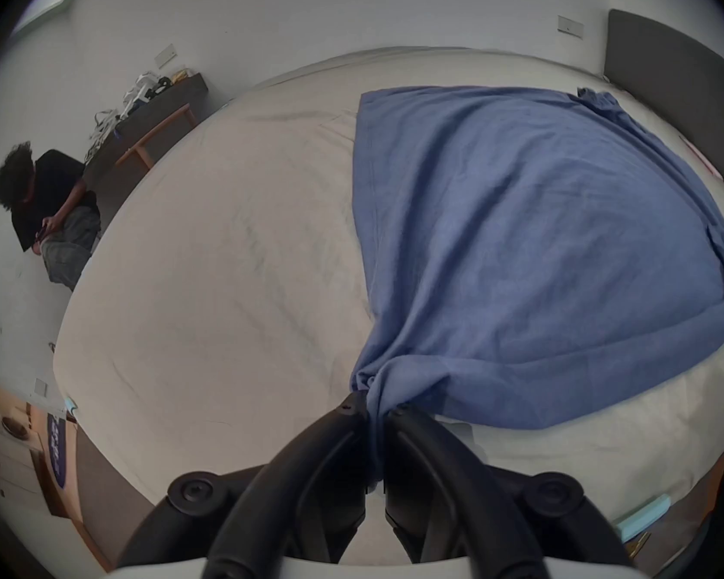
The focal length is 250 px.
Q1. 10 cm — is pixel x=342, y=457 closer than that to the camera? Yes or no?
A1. Yes

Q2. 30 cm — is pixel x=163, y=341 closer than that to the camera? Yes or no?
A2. Yes

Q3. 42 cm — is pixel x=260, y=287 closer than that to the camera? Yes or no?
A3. Yes

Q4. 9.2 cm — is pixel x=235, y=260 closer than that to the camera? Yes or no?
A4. No

